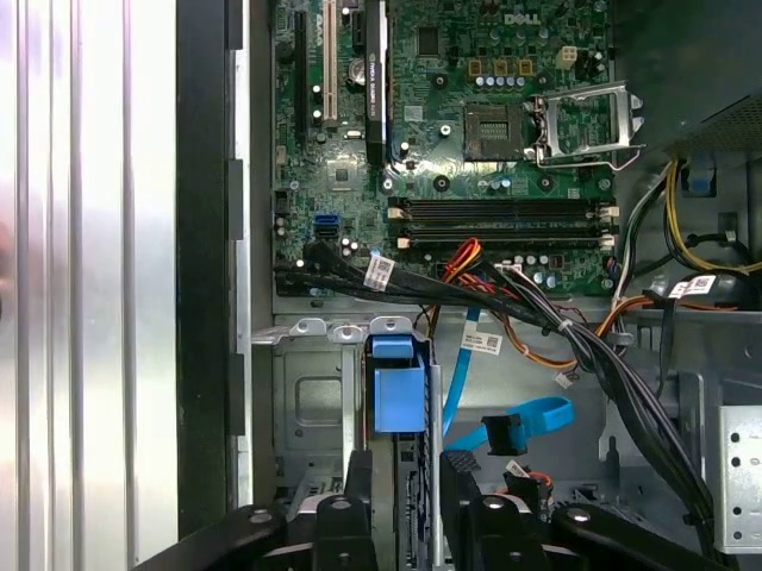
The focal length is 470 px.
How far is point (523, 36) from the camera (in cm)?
33.4
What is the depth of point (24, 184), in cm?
35.2
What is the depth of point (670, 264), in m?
0.343
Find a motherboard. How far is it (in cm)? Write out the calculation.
Position in the image: (426, 137)
Edges: (275, 148), (607, 148)
Span in pixels = 607 - 275 = 332 px
Physical span ~ 22.9 cm
Distance from the camera = focal length * physical span / span in pixels = 470 * 22.9 / 332 = 32.4 cm
